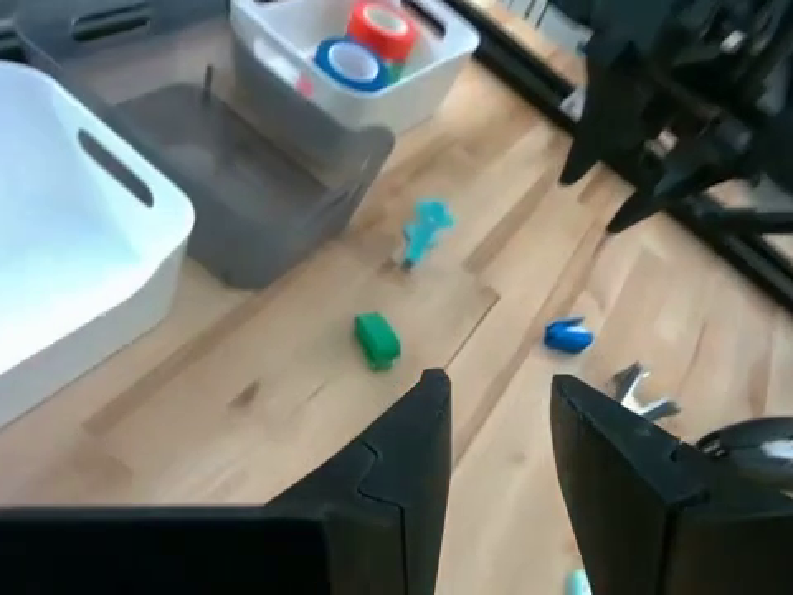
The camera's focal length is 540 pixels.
Prompt: lateral/vertical alignment correction for the tape at (352, 65)
Response: left: 0.098 m; up: 0.090 m

Prompt: The white bin at (55, 233) right of the gripper? Return a boolean.
Response: false

